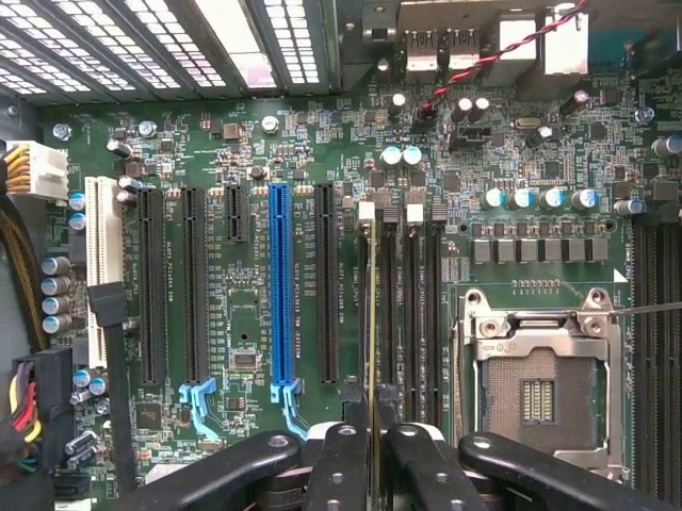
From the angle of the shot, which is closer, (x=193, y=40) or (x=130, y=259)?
(x=193, y=40)

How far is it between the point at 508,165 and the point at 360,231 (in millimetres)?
74

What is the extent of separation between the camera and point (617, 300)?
0.623ft

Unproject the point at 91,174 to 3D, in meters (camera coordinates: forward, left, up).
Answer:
(0.199, 0.119, 0.042)

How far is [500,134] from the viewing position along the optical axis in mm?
191

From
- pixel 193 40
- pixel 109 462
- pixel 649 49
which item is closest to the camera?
pixel 193 40

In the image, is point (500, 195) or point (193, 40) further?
point (500, 195)

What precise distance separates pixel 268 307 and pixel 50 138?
0.435 feet

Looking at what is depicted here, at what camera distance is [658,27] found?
0.567 ft

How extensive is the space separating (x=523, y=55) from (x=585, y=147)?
56mm

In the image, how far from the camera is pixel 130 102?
0.20m

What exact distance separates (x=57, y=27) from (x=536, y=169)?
0.634 feet

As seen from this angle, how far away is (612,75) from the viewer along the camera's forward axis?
189mm

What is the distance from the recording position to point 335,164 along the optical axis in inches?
7.66

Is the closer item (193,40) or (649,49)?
(193,40)

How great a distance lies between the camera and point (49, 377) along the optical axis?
7.26 inches

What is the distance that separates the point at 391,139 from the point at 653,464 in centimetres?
19.0

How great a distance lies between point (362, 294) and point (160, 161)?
114 millimetres

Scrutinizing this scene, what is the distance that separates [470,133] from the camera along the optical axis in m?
0.18

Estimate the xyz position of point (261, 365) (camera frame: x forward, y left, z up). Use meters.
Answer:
(0.197, 0.037, -0.049)

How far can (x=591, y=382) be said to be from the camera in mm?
189

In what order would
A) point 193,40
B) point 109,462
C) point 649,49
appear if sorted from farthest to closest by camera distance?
point 109,462 > point 649,49 > point 193,40

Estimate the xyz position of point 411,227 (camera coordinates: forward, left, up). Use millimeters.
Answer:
(181, -31, 14)
